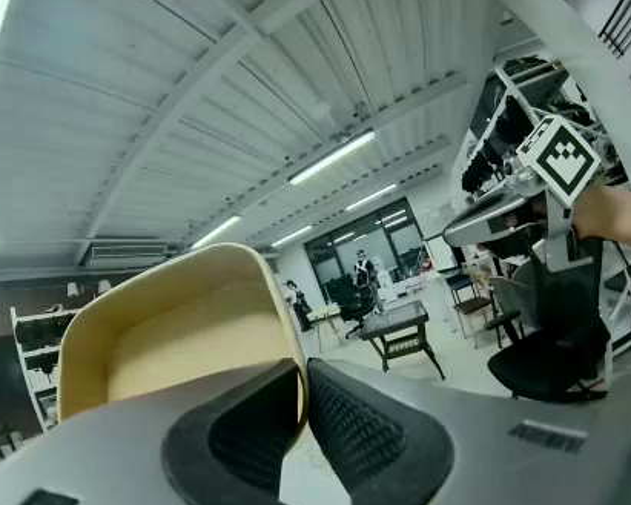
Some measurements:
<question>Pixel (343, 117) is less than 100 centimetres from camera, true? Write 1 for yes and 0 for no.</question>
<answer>0</answer>
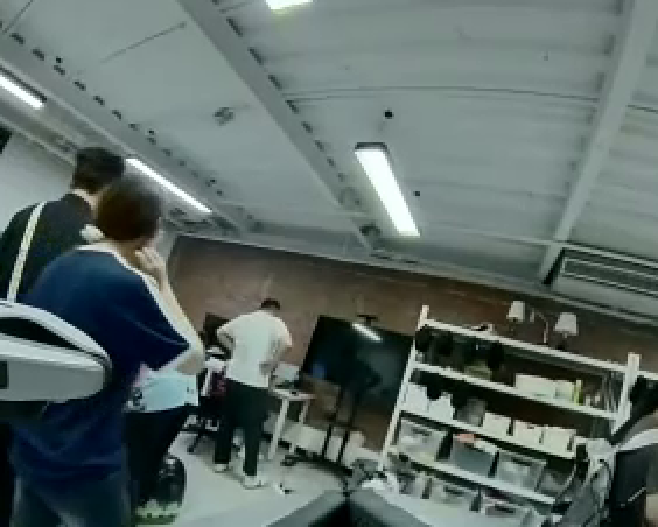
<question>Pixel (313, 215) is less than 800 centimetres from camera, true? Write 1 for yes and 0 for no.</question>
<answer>1</answer>
